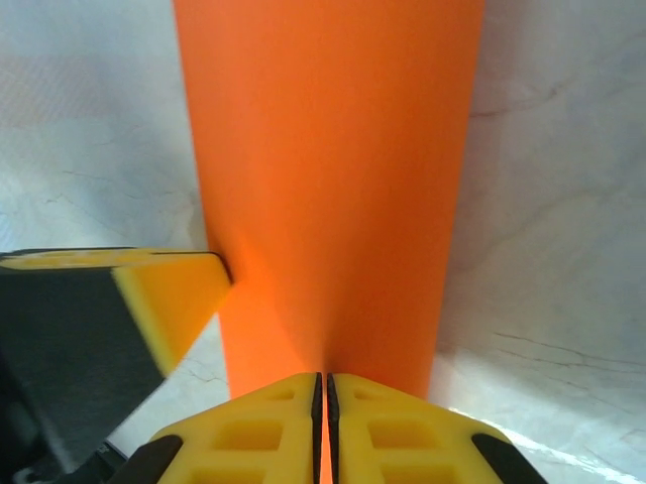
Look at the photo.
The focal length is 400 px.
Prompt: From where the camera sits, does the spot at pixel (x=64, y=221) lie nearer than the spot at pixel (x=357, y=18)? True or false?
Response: False.

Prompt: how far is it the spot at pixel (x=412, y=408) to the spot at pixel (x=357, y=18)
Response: Around 7.5 centimeters.

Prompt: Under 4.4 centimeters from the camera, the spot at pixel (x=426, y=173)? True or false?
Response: False.

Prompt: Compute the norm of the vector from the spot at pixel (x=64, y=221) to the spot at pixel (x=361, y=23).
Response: Around 21.2 centimeters.

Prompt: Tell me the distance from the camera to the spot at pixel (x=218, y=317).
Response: Around 15.8 centimeters.

